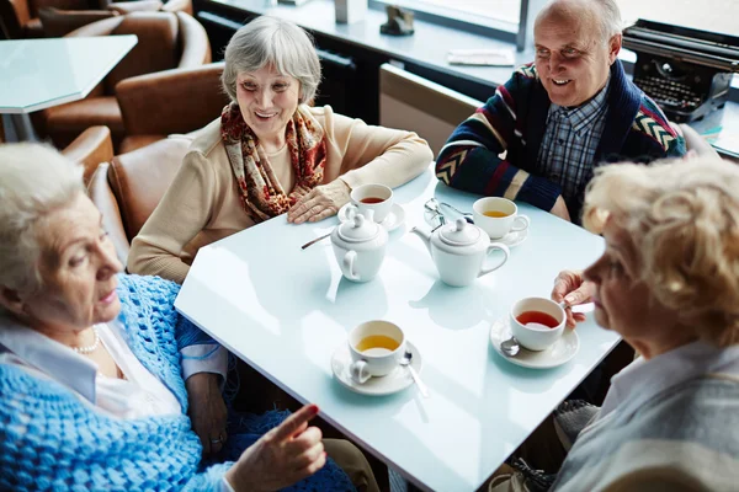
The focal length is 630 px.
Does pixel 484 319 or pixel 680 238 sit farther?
pixel 484 319

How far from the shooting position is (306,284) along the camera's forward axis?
1510mm

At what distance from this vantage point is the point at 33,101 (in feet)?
9.39

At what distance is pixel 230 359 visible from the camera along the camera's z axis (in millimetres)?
1583

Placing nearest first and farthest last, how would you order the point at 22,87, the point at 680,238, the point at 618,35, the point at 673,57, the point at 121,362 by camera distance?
the point at 680,238
the point at 121,362
the point at 618,35
the point at 673,57
the point at 22,87

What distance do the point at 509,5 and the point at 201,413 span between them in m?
2.77

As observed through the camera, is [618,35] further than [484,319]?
Yes

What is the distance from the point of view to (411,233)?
65.4 inches

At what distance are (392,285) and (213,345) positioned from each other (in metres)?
0.45

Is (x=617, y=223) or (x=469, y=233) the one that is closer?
(x=617, y=223)

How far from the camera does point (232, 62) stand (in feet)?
5.79

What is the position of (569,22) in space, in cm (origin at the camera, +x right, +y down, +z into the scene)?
(52, -58, 163)

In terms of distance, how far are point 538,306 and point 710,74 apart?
50.0 inches

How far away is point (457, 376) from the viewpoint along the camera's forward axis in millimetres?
1227

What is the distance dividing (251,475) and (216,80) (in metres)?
2.13

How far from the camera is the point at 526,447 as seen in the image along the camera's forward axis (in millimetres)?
1517

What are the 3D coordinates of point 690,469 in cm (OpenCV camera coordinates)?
(41, 28, 80)

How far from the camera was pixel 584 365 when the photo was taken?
1.24 meters

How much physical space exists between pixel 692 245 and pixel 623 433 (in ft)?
1.01

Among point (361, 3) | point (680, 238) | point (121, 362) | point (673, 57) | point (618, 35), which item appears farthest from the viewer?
point (361, 3)

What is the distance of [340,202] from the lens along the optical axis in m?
1.77

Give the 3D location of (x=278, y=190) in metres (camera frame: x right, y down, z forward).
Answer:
(-0.27, -0.17, 1.88)

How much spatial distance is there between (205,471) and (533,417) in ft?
2.26
